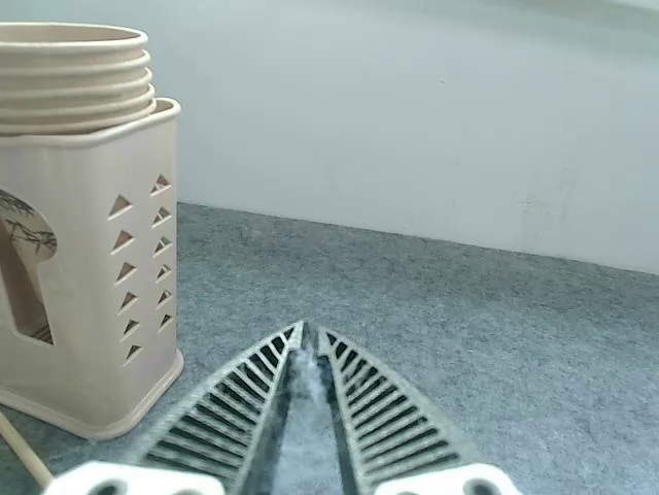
<question>From the camera, how far is the point at (226,380)?
1: 60.1 centimetres
2: 33.7 centimetres
3: 10.6 centimetres
4: 18.9 centimetres</question>
<answer>3: 10.6 centimetres</answer>
<question>From the camera, how far is the cups seen at (72,76)?
1: 15.6 centimetres
2: 8.9 centimetres</question>
<answer>1: 15.6 centimetres</answer>
<question>From the camera, how far is the basket seen at (92,278)?
1: 27.1 centimetres
2: 19.0 centimetres</question>
<answer>2: 19.0 centimetres</answer>
